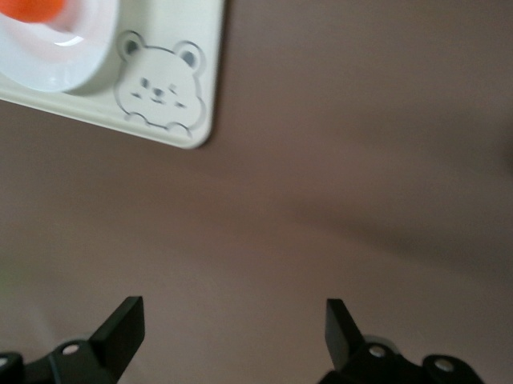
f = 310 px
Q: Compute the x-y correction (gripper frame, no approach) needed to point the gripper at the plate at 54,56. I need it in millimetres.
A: 218 mm to the left; 192 mm up.
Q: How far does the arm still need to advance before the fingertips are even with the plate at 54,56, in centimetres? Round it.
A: ~21 cm.
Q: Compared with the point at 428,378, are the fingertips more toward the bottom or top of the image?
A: Top.
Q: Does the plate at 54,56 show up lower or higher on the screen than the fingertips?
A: Higher.
